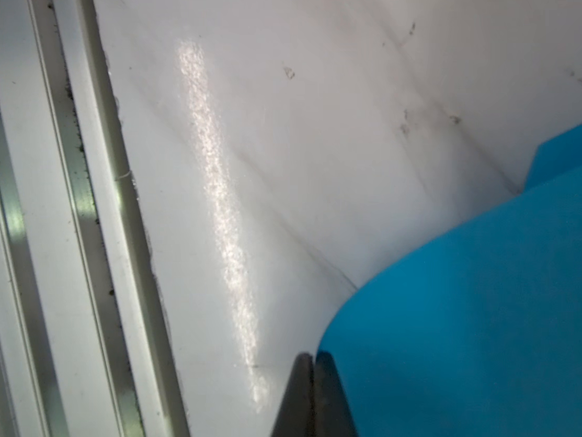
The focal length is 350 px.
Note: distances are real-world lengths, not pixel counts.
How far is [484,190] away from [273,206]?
70 millimetres

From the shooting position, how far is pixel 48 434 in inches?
5.80

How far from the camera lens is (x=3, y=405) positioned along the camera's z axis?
0.486ft

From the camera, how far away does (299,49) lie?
11.4 centimetres

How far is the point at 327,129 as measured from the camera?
116mm

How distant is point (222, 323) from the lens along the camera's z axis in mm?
130

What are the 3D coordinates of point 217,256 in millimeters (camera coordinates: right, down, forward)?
(-25, 12, 127)

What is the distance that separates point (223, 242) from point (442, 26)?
0.330ft

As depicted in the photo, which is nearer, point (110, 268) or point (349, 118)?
point (349, 118)

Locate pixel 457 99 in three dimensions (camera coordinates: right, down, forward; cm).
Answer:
(5.5, -3.7, 10.8)

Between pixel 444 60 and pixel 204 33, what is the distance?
82 millimetres

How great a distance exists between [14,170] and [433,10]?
16.1 centimetres

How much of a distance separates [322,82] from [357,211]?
0.042m

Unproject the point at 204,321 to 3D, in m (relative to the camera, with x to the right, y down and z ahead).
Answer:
(-0.030, 0.033, 0.131)

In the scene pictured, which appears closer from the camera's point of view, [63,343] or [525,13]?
[525,13]

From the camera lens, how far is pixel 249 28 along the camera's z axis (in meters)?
0.115

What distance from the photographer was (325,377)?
0.085m

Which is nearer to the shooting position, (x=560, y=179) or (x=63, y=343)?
(x=560, y=179)

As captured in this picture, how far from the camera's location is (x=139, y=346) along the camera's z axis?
0.137m

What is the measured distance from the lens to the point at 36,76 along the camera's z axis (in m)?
0.131

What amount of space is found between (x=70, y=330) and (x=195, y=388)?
52 millimetres
